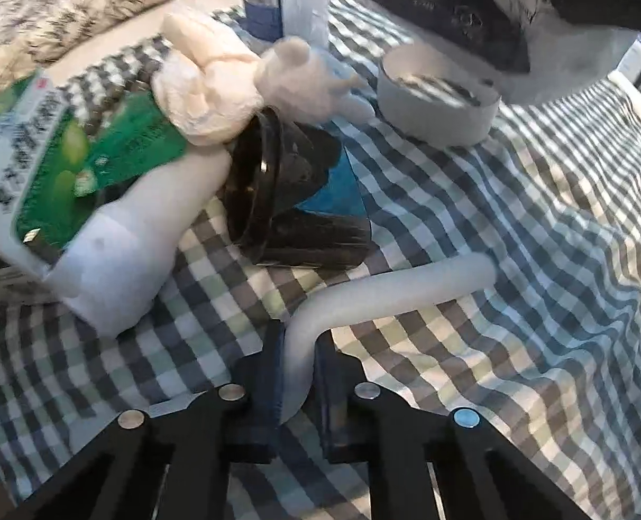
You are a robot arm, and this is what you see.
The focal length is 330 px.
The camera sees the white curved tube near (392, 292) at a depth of 121 mm.
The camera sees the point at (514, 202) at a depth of 167 mm.
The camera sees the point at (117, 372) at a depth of 113 mm.
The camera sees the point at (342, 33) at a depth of 229 mm.
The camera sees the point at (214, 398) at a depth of 75 mm.
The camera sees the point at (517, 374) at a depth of 121 mm.
